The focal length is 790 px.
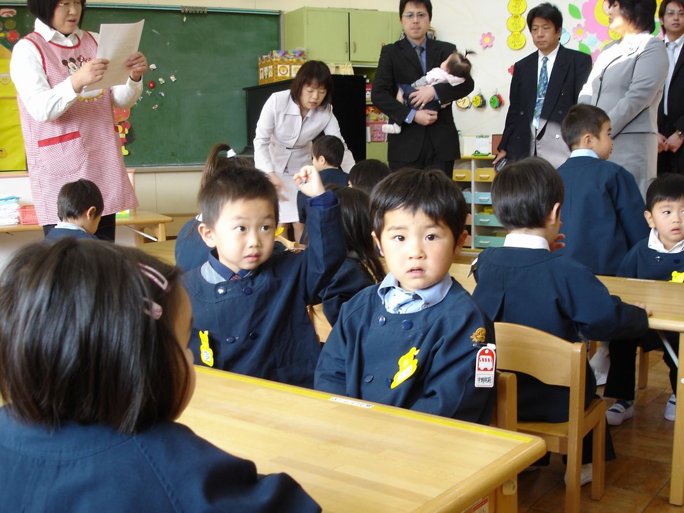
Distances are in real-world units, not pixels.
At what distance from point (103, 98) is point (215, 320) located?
1487 millimetres

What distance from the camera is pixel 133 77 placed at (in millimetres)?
2989

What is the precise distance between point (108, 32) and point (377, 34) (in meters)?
5.05

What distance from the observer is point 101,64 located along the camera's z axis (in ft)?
8.98

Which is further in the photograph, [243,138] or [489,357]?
[243,138]

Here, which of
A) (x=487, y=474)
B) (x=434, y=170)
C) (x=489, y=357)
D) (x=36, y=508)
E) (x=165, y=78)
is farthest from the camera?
(x=165, y=78)

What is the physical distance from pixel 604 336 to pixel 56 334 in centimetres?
164

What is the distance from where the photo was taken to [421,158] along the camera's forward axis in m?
4.68

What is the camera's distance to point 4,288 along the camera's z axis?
0.73m

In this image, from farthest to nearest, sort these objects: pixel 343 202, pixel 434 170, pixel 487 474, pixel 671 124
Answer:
1. pixel 671 124
2. pixel 343 202
3. pixel 434 170
4. pixel 487 474

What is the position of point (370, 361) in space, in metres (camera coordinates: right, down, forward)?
(0.06, 0.22, 1.66)

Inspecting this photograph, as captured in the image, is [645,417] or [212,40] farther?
[212,40]

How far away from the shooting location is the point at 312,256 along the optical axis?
1.88m

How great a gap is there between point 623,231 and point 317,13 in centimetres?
476

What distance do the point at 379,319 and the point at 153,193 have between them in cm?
574

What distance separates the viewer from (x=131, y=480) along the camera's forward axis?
70 centimetres

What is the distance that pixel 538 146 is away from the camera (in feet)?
15.7

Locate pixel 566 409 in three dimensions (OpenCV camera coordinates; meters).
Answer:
(0.58, 0.40, 2.03)

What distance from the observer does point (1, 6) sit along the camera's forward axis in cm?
623

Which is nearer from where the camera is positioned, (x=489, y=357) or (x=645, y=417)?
(x=489, y=357)

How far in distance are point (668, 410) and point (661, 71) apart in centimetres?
165

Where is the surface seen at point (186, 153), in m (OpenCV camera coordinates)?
(-1.41, -0.94, 7.17)

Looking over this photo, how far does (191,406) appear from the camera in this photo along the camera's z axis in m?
1.26
